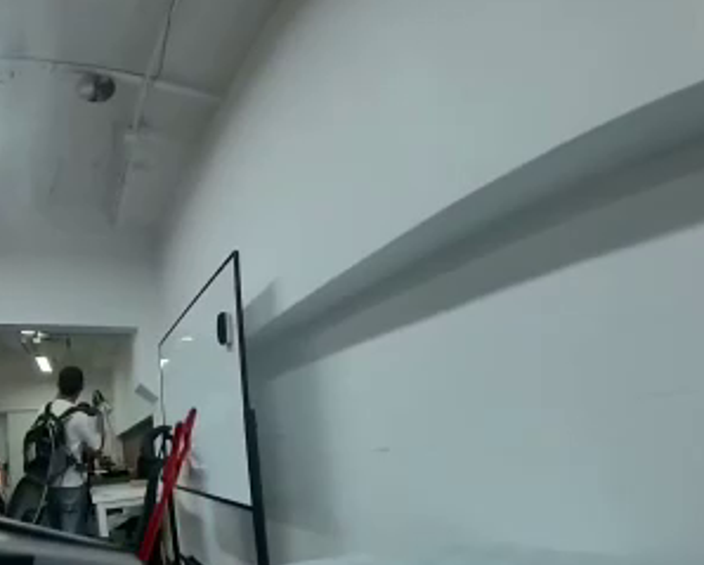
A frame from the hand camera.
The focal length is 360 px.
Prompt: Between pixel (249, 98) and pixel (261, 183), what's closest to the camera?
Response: pixel (261, 183)

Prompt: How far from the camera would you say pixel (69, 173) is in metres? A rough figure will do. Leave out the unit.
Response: 2.5

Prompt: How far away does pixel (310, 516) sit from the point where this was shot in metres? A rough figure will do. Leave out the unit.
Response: 1.2

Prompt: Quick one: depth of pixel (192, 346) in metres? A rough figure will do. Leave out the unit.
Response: 1.5

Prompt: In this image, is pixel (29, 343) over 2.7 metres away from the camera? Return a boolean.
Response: true

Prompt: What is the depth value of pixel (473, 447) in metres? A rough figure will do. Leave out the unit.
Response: 0.8

